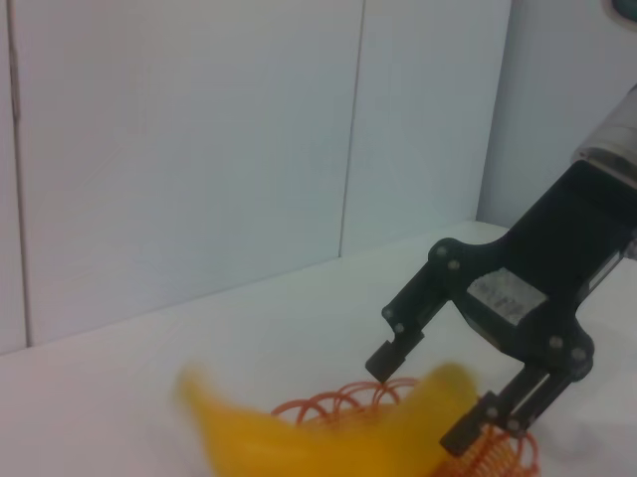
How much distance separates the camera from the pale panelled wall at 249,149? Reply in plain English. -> Roughly 0.59 metres from the viewpoint.
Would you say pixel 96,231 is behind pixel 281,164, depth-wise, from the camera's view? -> Nope.
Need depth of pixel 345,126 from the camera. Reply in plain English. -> Looks like 0.70 metres.
